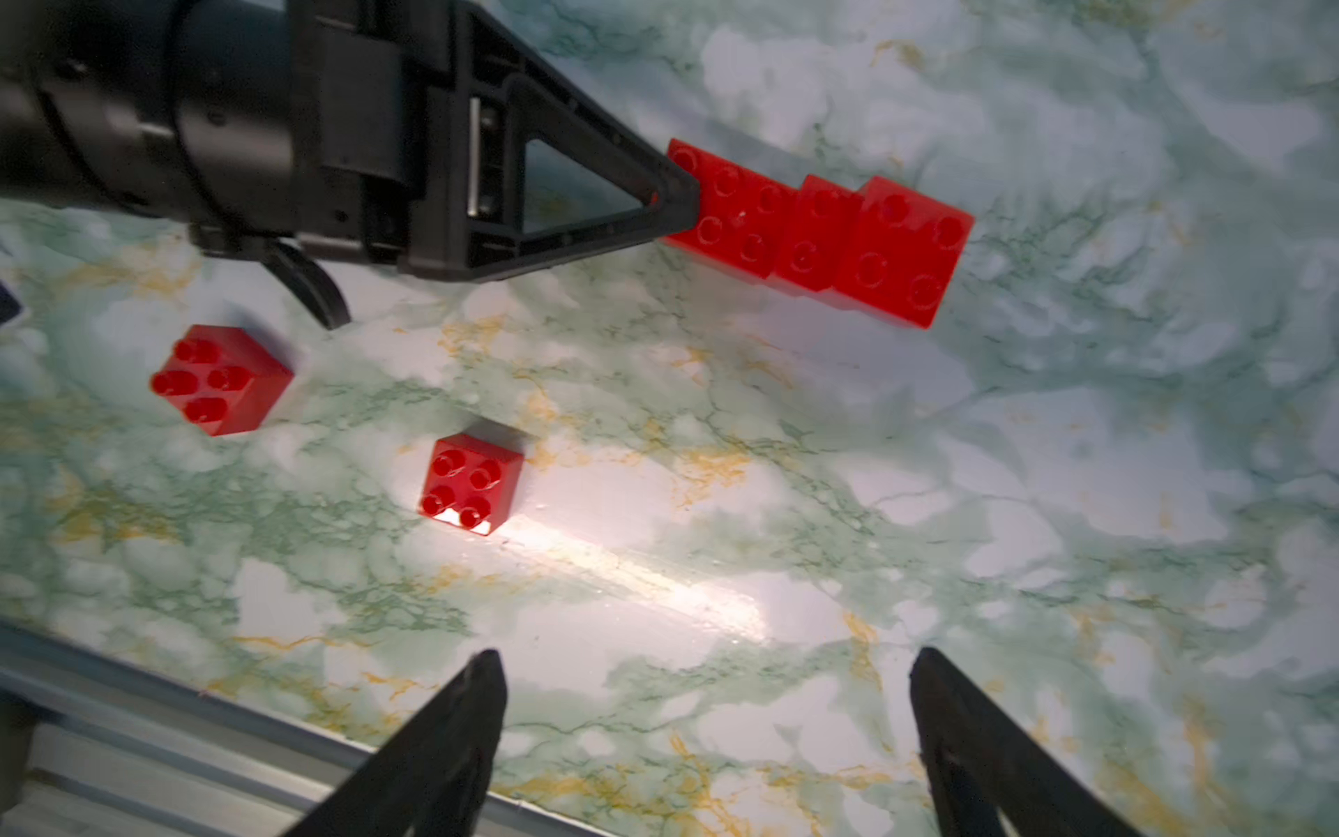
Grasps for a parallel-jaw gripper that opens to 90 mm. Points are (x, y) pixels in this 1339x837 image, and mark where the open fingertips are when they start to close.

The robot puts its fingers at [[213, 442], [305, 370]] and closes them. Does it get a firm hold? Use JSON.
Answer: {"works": true}

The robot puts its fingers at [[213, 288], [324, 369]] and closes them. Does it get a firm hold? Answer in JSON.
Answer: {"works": false, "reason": "misses"}

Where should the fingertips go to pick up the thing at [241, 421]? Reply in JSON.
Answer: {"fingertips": [[210, 453], [298, 337]]}

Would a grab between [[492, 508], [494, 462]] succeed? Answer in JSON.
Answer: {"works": false, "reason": "too_narrow"}

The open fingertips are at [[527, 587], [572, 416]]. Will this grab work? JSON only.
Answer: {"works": false, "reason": "misses"}

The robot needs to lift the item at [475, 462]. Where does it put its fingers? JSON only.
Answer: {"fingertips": [[414, 461], [536, 500]]}

